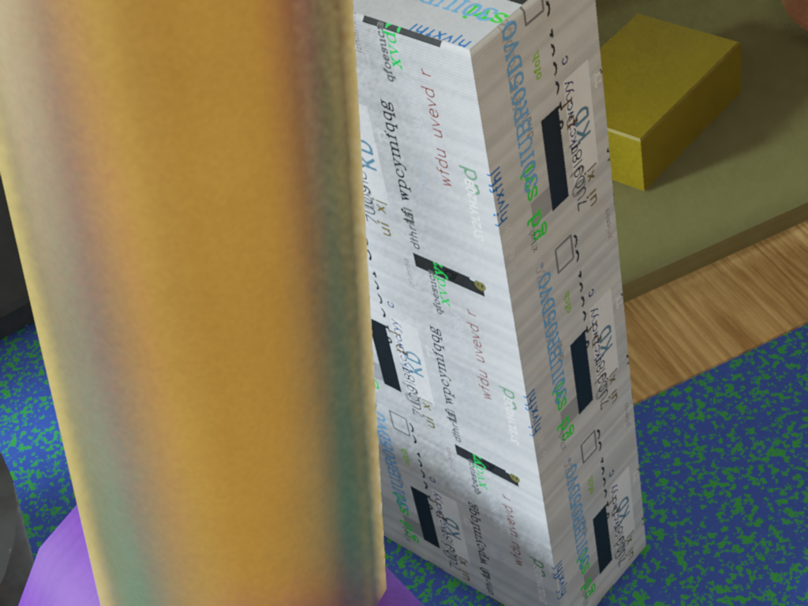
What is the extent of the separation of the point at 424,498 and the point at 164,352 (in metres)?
0.23

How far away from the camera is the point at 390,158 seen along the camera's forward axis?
29.8 centimetres

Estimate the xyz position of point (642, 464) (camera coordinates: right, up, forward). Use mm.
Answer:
(67, -45, 423)

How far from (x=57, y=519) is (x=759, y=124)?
0.27 m

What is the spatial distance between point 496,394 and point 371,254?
4.1 centimetres

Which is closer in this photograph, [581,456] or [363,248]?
[363,248]

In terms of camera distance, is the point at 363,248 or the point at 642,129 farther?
the point at 642,129

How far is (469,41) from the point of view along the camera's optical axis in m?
0.26

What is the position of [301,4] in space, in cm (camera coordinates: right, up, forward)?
(-1.0, 2.9, 14.6)

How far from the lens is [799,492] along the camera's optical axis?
16.03 inches

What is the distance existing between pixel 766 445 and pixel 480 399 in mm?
122

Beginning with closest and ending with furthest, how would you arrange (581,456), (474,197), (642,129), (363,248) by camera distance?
(363,248) → (474,197) → (581,456) → (642,129)

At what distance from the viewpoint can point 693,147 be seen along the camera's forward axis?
0.51 m

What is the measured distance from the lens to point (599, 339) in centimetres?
33.7

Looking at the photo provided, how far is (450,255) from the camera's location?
30.6 cm

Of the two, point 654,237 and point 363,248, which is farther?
point 654,237

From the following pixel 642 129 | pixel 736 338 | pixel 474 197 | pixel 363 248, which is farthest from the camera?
pixel 642 129

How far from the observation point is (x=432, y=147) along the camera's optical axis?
28.6cm

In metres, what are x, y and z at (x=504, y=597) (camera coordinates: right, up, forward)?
(0.026, -0.077, 0.391)

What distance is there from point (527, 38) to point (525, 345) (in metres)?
0.07

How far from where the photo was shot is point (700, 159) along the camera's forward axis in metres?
0.50

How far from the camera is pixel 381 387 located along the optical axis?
1.191ft

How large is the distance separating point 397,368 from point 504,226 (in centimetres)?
7.2
